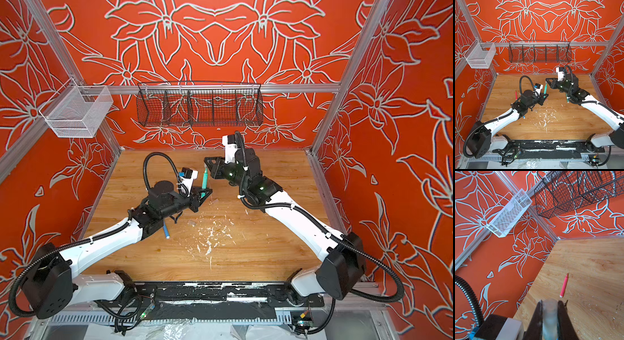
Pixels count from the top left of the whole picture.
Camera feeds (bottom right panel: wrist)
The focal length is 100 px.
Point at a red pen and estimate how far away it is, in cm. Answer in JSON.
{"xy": [564, 285], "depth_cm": 52.0}
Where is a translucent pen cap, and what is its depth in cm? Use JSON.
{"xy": [550, 317], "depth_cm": 8.4}
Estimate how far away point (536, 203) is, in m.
0.665
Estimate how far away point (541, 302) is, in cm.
8.9
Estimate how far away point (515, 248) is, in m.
0.687
